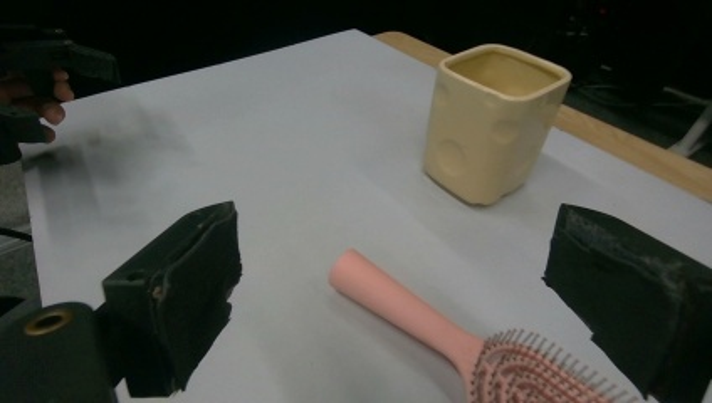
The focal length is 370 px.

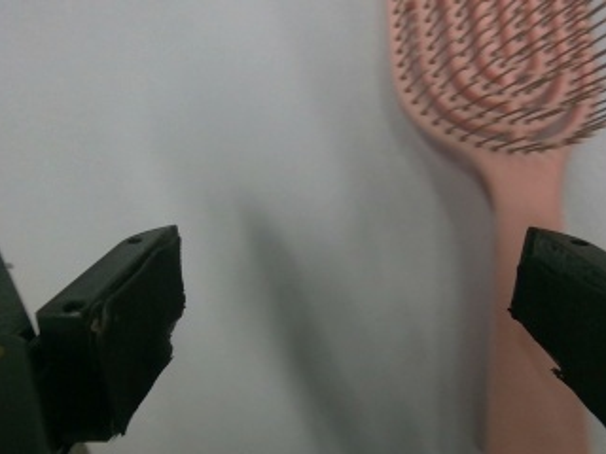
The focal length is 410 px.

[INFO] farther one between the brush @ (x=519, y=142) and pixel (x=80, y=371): the brush @ (x=519, y=142)
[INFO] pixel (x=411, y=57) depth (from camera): 139 mm
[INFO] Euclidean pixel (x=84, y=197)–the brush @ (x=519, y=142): 147 mm
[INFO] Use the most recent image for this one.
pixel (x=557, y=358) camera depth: 81 mm
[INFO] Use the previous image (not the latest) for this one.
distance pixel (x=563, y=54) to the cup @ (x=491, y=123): 1736 mm
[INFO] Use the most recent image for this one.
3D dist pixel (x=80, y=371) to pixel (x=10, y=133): 119 mm
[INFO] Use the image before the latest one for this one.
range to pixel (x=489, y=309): 253 mm
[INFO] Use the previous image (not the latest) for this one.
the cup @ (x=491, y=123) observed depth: 262 mm
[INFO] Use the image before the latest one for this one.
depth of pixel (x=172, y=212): 320 mm
